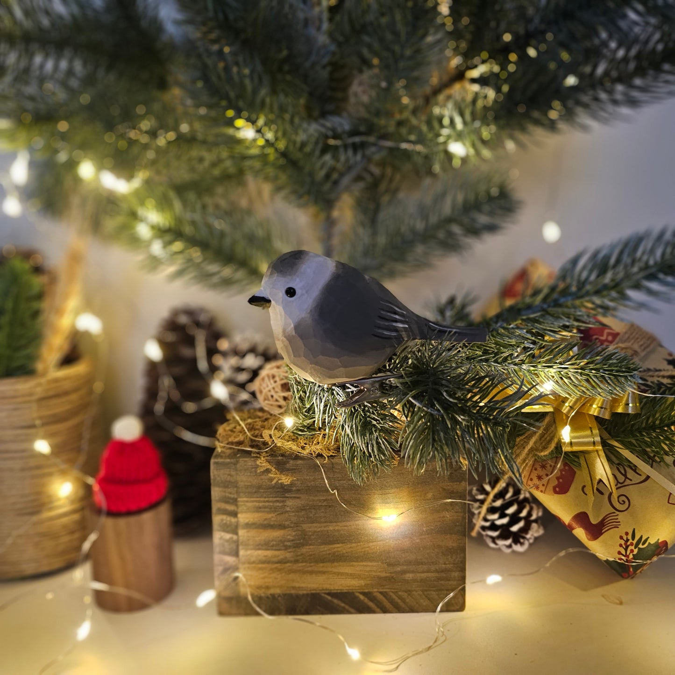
Input: What distance separates the gray bird figurine from the camera?
Output: 0.386 m or so.
Input: Need to know if the wooden block near x=335, y=538 is further from the camera than point x=521, y=156.
Output: Nope.
Input: Point x=384, y=95 or the pine cone near x=189, y=409: which one is nearer the camera?
Output: Point x=384, y=95.
Input: State how much farther from the camera point x=132, y=294 is than the red knit hat ornament near x=130, y=470.
Output: Just about 0.148 m.
Input: What is the depth value of the snow-dusted pine cone near x=507, y=516?
Output: It's 0.481 m away.
Input: Is point x=437, y=536 out past 0.3 m from the camera?
Output: Yep.
Input: Measure how far the pine cone near x=189, y=409 and the snow-dusted pine cone near x=507, y=516 are from each other.
Output: Straight line: 0.224 m.
